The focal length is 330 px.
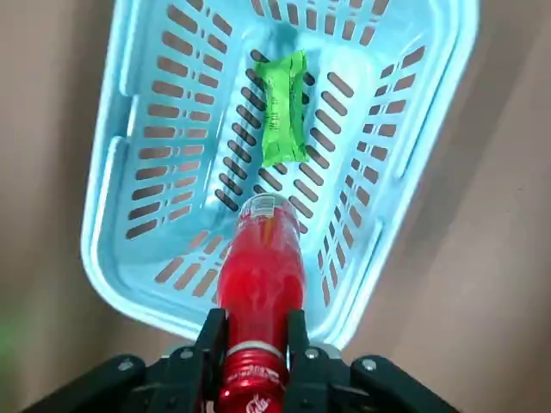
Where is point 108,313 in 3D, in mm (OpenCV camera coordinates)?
(-256, 161, 505)

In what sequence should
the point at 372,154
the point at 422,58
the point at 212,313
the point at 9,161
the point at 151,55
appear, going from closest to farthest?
the point at 212,313 < the point at 422,58 < the point at 151,55 < the point at 372,154 < the point at 9,161

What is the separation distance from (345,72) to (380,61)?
0.127 ft

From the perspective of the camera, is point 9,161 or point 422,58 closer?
point 422,58

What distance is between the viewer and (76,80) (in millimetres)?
429

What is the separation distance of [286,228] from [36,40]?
1.464 ft

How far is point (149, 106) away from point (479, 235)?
39.1 centimetres

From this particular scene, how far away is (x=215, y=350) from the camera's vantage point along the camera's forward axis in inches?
4.75

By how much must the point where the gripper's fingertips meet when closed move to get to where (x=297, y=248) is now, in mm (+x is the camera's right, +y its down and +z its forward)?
(20, -32, 35)

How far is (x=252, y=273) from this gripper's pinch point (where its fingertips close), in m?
0.024

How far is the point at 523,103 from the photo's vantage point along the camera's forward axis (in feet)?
1.193

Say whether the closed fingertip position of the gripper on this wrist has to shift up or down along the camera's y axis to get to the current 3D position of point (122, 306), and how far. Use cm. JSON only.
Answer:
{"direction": "down", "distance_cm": 2.8}

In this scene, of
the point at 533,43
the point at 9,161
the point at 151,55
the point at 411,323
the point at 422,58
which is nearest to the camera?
the point at 422,58

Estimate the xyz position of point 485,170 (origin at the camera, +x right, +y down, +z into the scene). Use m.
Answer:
(0.242, -0.043, 0.384)

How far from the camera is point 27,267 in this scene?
50.8 cm

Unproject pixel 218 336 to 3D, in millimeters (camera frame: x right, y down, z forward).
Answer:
(-22, 49, 127)

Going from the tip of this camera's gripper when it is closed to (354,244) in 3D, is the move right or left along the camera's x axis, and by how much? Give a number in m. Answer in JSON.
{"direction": "right", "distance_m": 0.072}

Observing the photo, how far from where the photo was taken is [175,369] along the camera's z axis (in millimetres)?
100

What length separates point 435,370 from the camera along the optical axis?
1.477 ft

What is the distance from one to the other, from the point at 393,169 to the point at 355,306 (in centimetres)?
10.8

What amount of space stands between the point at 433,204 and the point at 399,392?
1.160 ft

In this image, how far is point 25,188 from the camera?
476mm

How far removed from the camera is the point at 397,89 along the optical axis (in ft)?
0.929

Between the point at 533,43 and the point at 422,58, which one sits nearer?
the point at 422,58

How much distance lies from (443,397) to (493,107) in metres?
0.386

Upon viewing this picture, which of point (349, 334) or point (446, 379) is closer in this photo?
point (349, 334)

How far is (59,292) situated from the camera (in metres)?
0.510
